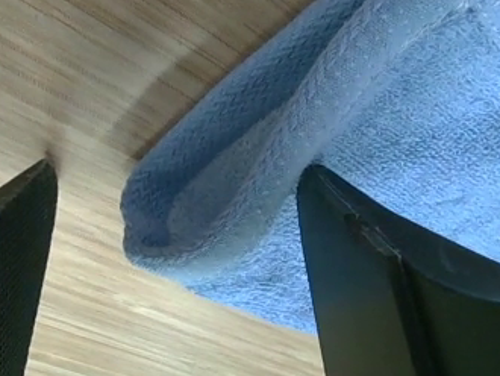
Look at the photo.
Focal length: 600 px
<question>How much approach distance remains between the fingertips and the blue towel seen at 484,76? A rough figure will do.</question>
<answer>0.01 metres.</answer>
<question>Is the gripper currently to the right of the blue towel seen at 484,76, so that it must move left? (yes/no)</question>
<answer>No.</answer>
